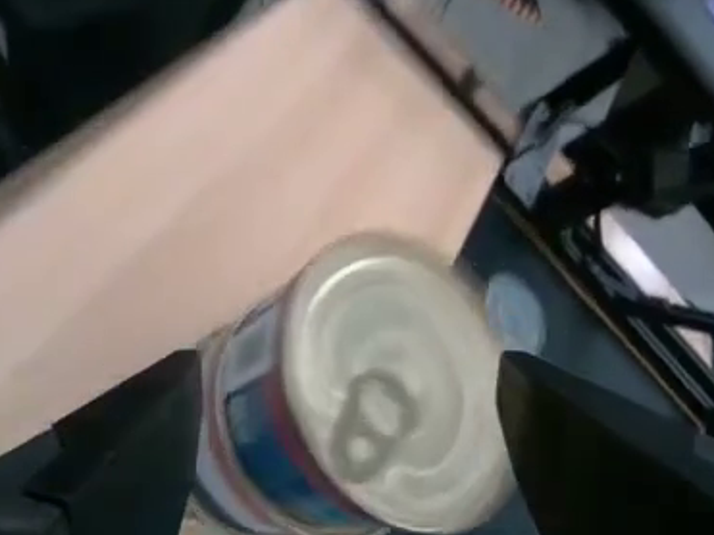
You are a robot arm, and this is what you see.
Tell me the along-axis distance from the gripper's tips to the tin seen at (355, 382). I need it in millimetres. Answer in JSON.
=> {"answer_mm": 50}
